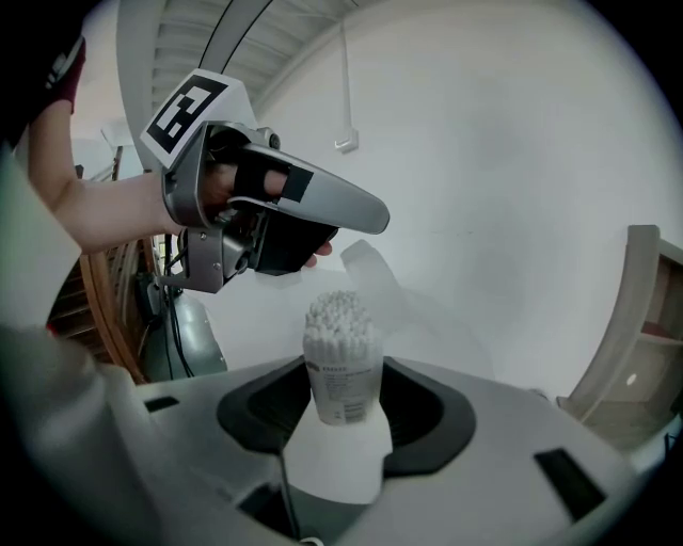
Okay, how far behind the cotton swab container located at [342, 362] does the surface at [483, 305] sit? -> About 31.6 centimeters.
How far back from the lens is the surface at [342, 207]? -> About 9.1 centimeters.
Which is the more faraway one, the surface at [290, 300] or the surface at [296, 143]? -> The surface at [296, 143].
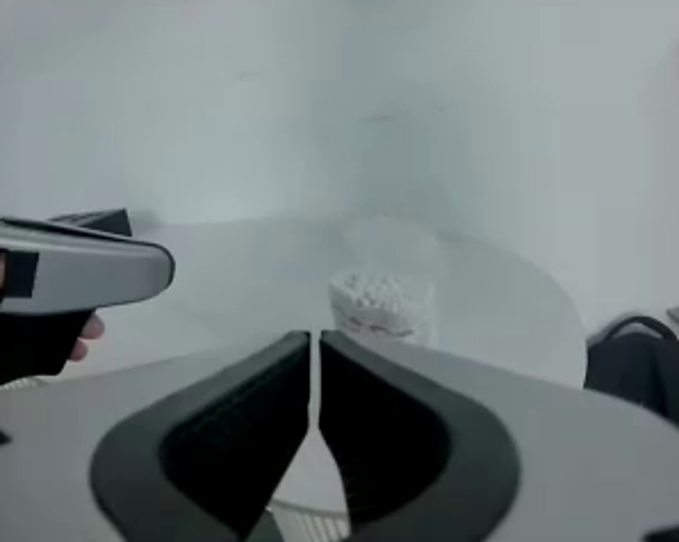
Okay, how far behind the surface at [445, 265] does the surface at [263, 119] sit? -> About 21.7 centimeters.
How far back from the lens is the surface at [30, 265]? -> About 10.9 centimeters.
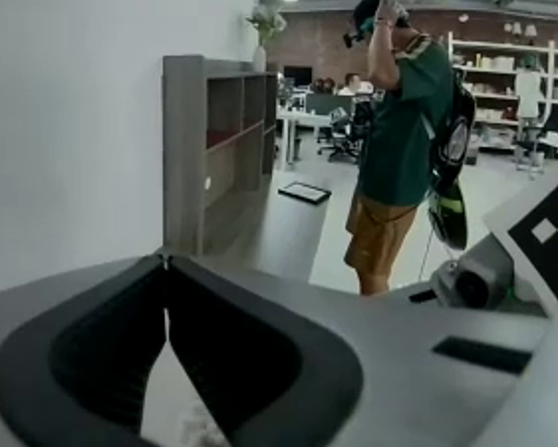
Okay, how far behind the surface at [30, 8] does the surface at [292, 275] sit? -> About 68.3 centimeters.
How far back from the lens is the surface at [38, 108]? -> About 37.3 centimeters.
